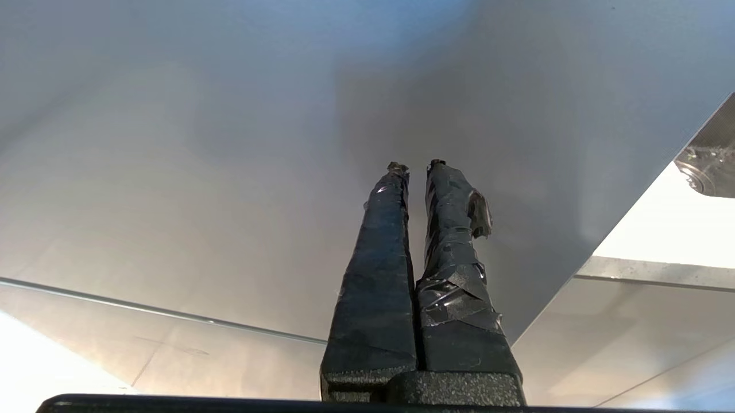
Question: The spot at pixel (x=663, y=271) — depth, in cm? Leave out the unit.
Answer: 38.6

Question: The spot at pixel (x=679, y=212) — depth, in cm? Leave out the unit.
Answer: 41.2

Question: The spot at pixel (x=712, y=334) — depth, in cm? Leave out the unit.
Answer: 48.5

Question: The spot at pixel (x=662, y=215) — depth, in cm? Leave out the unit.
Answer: 40.8

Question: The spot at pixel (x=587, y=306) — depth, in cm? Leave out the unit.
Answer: 45.7

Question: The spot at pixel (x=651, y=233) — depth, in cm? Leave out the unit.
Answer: 39.4

